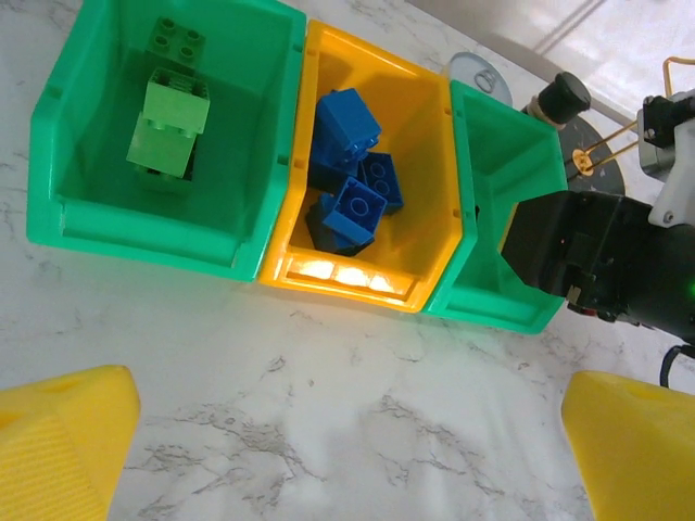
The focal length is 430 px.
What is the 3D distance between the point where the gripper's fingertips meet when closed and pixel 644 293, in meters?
0.189

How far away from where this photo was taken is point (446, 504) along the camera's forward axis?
11.76 inches

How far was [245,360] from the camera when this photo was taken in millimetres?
271

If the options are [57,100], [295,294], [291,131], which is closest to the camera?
[57,100]

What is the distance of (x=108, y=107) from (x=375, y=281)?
0.685 feet

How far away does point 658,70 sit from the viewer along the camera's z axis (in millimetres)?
577

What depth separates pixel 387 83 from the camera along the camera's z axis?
1.075 ft

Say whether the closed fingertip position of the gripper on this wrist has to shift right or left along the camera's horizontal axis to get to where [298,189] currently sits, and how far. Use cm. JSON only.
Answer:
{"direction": "left", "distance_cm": 2.8}

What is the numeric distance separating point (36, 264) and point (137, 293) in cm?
5.5

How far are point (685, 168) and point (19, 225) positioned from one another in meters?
0.357

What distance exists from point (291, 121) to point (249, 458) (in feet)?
0.666

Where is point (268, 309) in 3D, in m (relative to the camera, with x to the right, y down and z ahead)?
(-0.053, 0.035, 0.290)

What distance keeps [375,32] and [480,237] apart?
24.0 centimetres

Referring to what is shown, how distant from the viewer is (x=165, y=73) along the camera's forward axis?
263 millimetres

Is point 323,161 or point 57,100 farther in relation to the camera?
point 323,161

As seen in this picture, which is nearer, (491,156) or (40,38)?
(40,38)

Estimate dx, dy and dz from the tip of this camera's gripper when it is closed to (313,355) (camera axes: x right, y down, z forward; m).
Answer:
(-0.023, 0.037, 0.198)

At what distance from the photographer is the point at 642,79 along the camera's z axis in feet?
1.945

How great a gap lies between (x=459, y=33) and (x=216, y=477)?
1.724 ft

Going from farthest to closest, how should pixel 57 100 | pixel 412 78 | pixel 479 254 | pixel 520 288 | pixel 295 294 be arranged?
pixel 479 254
pixel 520 288
pixel 412 78
pixel 295 294
pixel 57 100

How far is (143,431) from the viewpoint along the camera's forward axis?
0.234m

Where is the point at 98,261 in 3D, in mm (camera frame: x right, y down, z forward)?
(-148, 1, 253)

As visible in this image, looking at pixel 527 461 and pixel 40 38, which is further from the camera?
pixel 527 461

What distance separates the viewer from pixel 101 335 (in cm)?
24.1

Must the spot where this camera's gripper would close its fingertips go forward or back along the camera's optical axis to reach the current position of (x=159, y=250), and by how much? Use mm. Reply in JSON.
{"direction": "forward", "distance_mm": 142}

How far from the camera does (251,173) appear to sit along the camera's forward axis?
299mm

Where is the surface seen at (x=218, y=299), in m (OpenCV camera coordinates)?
(-0.083, 0.026, 0.277)
